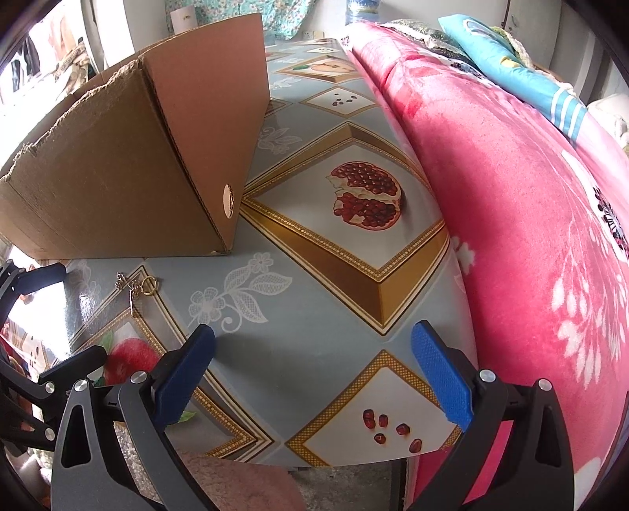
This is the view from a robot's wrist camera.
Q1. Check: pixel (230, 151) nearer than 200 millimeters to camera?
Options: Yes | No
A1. Yes

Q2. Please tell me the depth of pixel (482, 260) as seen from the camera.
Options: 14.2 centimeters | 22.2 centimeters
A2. 14.2 centimeters

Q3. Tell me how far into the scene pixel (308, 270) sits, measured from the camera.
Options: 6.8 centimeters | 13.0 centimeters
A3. 13.0 centimeters

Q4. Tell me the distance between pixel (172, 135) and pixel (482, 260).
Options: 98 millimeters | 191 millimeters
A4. 191 millimeters

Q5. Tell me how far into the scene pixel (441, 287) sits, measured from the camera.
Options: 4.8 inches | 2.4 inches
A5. 4.8 inches

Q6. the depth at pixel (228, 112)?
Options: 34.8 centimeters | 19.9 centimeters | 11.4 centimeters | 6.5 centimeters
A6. 11.4 centimeters

